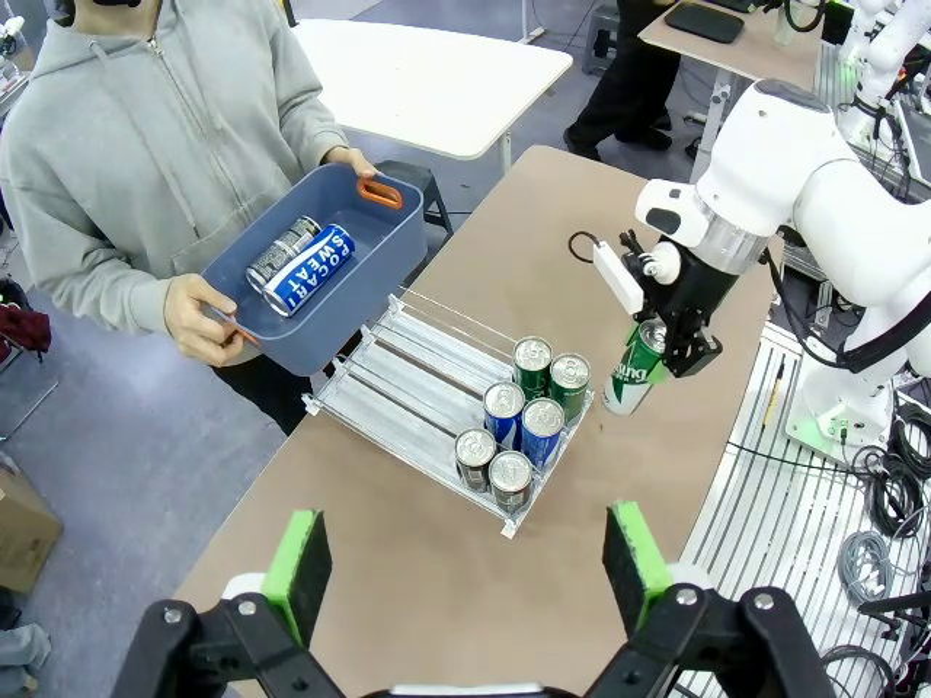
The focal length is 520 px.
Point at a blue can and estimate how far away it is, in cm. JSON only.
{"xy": [293, 287], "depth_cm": 64.6}
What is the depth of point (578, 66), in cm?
295.9
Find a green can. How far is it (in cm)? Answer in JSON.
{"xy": [570, 374], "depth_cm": 65.0}
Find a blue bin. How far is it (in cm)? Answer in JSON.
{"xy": [296, 338], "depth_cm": 57.6}
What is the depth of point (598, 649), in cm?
59.5
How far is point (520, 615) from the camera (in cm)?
62.9
